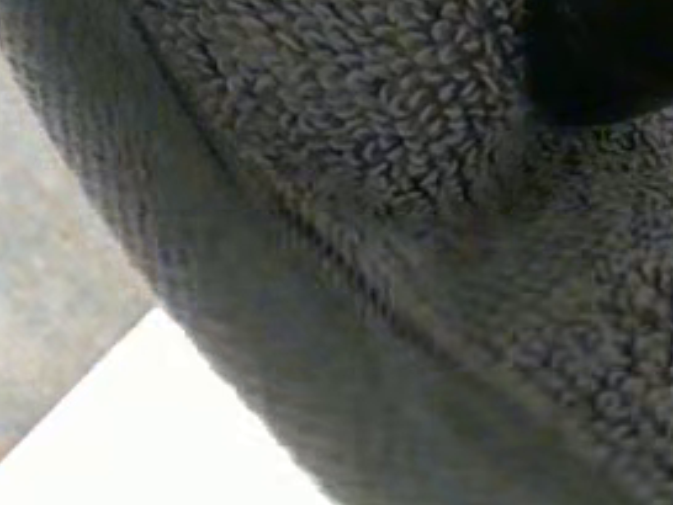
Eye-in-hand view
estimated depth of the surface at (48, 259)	58 cm
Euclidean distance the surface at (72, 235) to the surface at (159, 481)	20 cm
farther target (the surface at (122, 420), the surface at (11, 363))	the surface at (11, 363)
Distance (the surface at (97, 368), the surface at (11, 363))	5 cm
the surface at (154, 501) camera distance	42 cm
